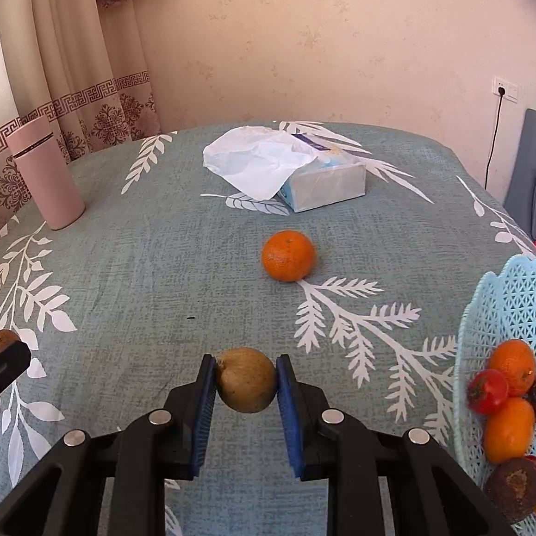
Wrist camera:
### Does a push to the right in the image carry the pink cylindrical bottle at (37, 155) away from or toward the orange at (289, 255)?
toward

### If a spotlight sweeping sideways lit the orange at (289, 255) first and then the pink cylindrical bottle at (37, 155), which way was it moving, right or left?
left

